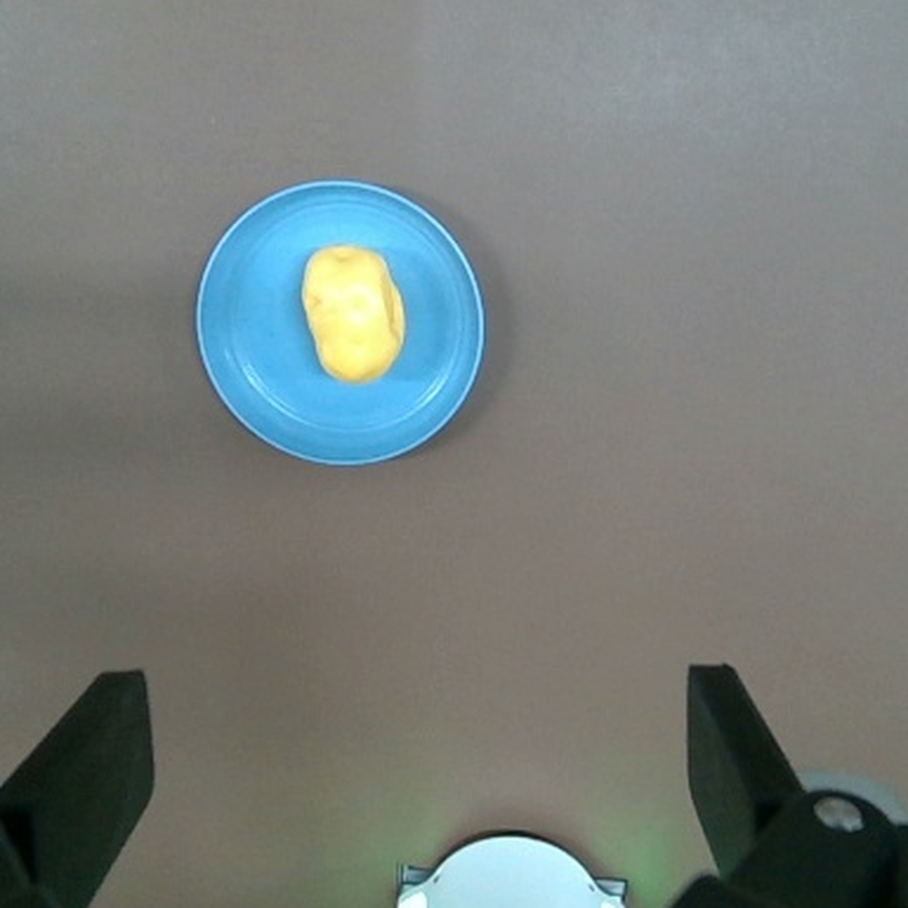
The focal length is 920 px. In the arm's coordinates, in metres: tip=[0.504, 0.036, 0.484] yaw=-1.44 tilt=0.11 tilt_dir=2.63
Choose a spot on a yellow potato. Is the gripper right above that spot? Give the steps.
Yellow potato: pixel (350, 298)
Spot straight below the gripper: (502, 296)
Offset right in the image ≈ -0.097 m
Offset up in the image ≈ 0.007 m
Image right, in the arm's axes = (cos(yaw), sin(yaw)) = (cos(-1.44), sin(-1.44)) = (0.130, -0.991)
Image up, in the arm's axes = (-sin(yaw), cos(yaw)) = (0.991, 0.130)
Move = offset right · image right + offset up · image up = -0.097 · (0.130, -0.991) + 0.007 · (0.991, 0.130) = (-0.006, 0.097) m
Target = tip + move = (0.504, 0.036) + (-0.006, 0.097) = (0.498, 0.133) m
Distance to move = √((-0.006)² + 0.097²) = 0.097 m
Lined up (within 0.02 m)? 0.097 ≥ 0.02, so no
